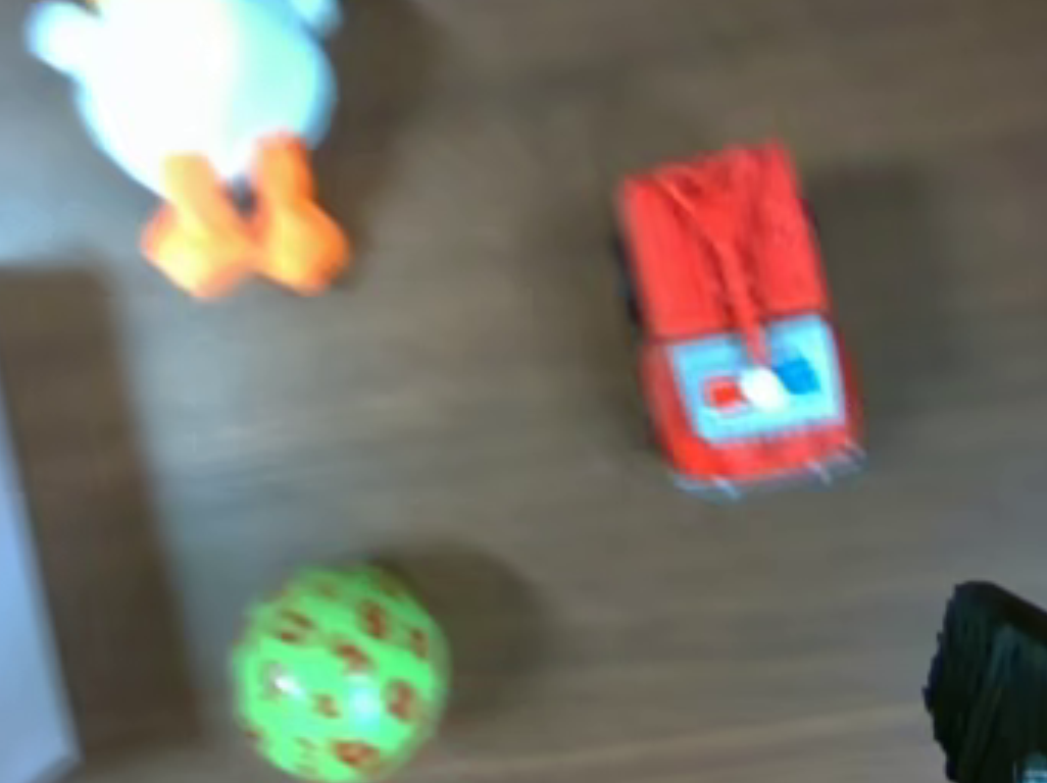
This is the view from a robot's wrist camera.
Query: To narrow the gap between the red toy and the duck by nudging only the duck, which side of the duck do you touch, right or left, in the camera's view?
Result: Left.
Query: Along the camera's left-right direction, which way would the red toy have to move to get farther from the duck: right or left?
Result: Right.
